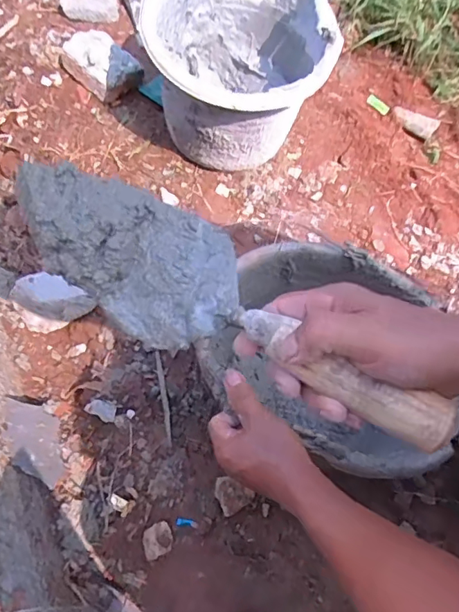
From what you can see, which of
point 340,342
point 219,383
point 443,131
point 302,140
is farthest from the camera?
point 443,131

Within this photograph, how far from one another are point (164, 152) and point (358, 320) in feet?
1.914

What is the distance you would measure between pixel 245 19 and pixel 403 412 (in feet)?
2.277

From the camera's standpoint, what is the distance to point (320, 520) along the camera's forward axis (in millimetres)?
358

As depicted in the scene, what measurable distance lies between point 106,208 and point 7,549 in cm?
35.8

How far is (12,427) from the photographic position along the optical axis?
59.1 centimetres

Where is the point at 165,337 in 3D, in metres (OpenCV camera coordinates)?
(-0.042, 0.020, 0.334)

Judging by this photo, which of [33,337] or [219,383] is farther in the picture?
[33,337]

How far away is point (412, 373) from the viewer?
0.268m

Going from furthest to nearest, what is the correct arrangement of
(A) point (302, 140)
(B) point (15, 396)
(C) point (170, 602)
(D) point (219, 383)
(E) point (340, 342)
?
1. (A) point (302, 140)
2. (B) point (15, 396)
3. (C) point (170, 602)
4. (D) point (219, 383)
5. (E) point (340, 342)

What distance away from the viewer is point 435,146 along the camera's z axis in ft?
3.066

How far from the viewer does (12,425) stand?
59.4 cm

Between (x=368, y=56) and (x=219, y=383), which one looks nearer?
(x=219, y=383)

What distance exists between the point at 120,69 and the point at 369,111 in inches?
17.30

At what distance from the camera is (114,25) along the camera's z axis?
34.97 inches

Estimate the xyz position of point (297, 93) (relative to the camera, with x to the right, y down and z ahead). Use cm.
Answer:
(8.2, -25.6, 60.2)

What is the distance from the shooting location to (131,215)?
1.071 feet

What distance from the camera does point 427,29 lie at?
37.61 inches

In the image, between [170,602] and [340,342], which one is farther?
[170,602]

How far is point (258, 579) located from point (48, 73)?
0.802 meters

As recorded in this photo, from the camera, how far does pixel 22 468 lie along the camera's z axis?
0.567m

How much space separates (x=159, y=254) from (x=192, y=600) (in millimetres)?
434

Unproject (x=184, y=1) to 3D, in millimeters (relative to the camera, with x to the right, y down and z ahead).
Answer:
(-63, -430, 703)
